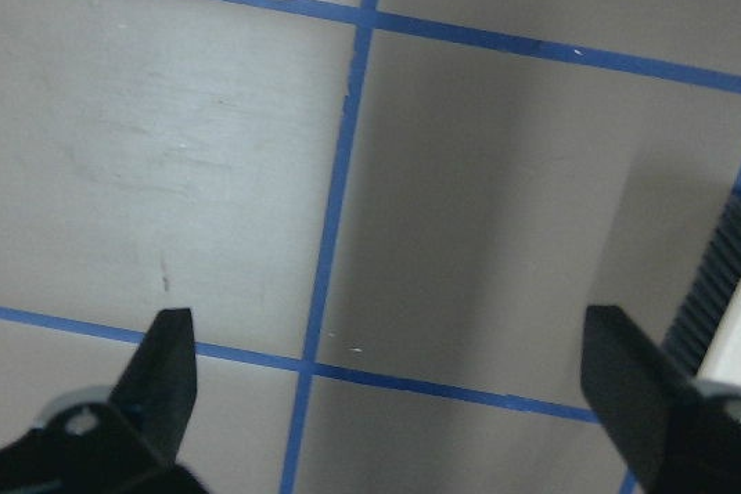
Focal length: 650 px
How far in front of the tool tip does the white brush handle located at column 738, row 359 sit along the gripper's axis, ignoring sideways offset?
around 19.4 centimeters

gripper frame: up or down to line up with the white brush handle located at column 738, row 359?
down

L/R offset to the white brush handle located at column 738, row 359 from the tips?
right by 21.1 centimeters

